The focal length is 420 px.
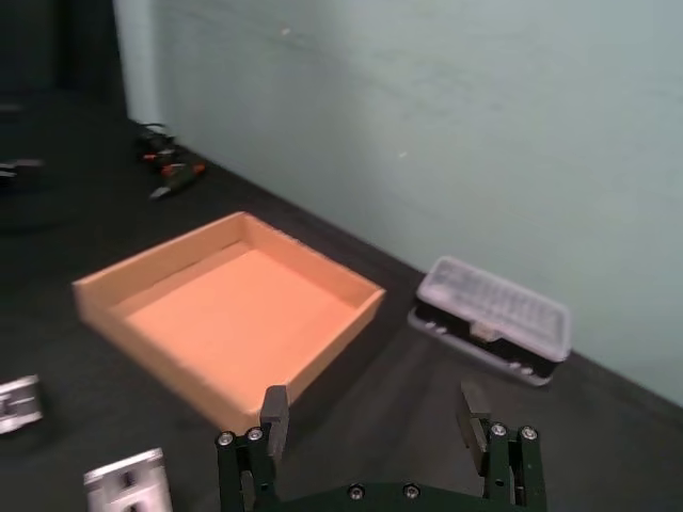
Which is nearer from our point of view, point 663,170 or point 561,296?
point 663,170

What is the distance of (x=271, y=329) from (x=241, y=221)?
0.515 ft

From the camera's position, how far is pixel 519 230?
0.73 meters

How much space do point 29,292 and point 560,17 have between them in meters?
0.73

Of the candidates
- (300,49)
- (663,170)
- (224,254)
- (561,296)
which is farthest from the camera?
(300,49)

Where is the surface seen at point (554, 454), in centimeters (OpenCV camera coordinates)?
(19.1, 17.7, 37.2)

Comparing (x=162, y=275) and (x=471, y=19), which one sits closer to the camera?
(x=162, y=275)

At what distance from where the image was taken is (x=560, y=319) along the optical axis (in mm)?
456

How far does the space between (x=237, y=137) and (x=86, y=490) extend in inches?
34.82

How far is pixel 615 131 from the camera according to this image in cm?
60.2

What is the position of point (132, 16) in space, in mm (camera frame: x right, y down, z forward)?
(-500, -579, 1001)

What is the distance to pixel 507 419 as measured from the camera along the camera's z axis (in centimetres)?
39.1

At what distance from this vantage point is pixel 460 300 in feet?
1.45

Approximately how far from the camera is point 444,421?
1.223 ft

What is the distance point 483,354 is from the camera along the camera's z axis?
1.459 ft

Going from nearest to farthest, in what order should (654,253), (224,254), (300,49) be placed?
(224,254)
(654,253)
(300,49)

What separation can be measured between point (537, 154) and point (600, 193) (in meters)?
0.11

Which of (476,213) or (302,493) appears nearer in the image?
(302,493)

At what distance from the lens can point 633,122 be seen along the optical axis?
0.59m

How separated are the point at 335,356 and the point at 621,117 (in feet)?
1.75

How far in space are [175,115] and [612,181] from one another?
102.5 centimetres

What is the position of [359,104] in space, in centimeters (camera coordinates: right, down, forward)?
(3.6, -29.7, 81.2)

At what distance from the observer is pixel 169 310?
40.4 centimetres
